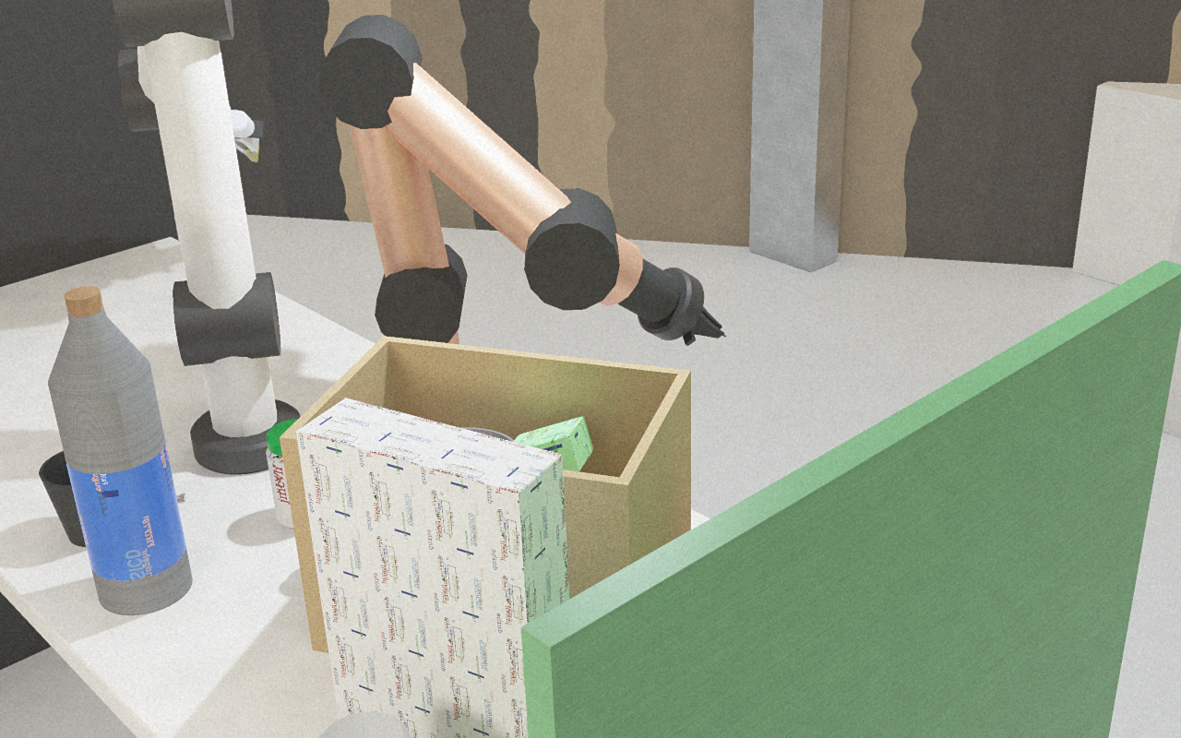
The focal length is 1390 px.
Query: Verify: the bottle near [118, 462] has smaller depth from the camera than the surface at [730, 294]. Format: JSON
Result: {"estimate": true}
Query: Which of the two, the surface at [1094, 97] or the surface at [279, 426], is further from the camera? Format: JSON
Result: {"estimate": "surface at [1094, 97]"}
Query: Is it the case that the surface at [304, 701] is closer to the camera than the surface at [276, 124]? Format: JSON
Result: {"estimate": true}
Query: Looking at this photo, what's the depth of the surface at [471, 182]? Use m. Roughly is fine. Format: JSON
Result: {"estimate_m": 1.4}
